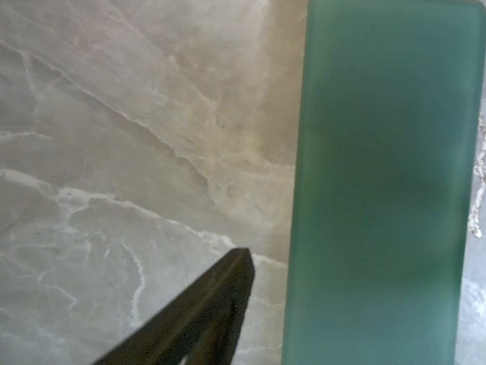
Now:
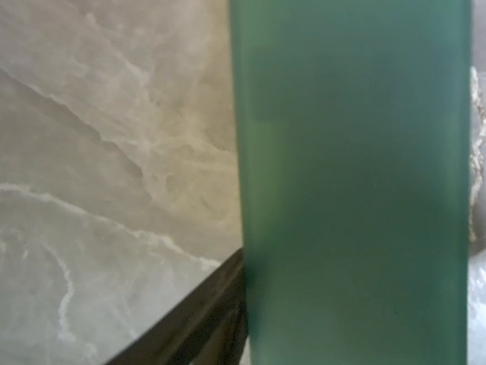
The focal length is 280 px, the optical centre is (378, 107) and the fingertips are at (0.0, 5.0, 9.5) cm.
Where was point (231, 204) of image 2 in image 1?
[280, 208]
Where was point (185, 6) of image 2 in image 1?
[248, 49]
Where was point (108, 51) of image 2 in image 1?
[185, 85]
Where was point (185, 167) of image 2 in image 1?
[243, 177]
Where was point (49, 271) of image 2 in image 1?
[126, 267]
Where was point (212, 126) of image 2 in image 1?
[266, 144]
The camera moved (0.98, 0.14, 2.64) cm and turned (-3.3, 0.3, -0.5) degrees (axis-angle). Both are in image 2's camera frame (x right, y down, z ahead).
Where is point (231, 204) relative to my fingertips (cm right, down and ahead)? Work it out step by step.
In image 1: (280, 208)
Lens distortion: small
Without the rotation = (280, 208) rotated by (3.3, -0.3, 0.5) degrees = (279, 189)
Shift in x = 279 − 231 = 48 px
Pixels from centre = 279 − 378 = -99 px
Depth = (focal length × move right − pixels from centre × move ahead) / shift = (280 × 0.98 − (-99) × 2.64) / 48 = (274.4 − (-261.36)) / 48 = 535.76 / 48 = 11.2 cm
Right of the camera ≈ -6.0 cm
Down from the camera ≈ 3.6 cm
From the fingertips = (right, down, depth) − fingertips = (-6.0, 3.6, 11.2) − (0.0, 5.0, 9.5) = (-6.0, -1.4, 1.7) cm
Between the fingers? no
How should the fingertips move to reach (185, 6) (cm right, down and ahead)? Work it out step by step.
In image 1: (248, 49)
Lens distortion: small
Without the rotation = (248, 49) rotated by (3.3, -0.3, 0.5) degrees = (245, 31)
Shift in x = 245 − 185 = 60 px
Pixels from centre = 245 − 378 = -133 px
Depth = (focal length × move right − pixels from centre × move ahead) / shift = (280 × 0.98 − (-133) × 2.64) / 60 = (274.4 − (-351.12)) / 60 = 625.52 / 60 = 10.4 cm
Right of the camera ≈ -7.2 cm
Down from the camera ≈ -3.5 cm
From the fingertips = (right, down, depth) − fingertips = (-7.2, -3.5, 10.4) − (0.0, 5.0, 9.5) = (-7.2, -8.5, 0.9) cm
Between the fingers? no
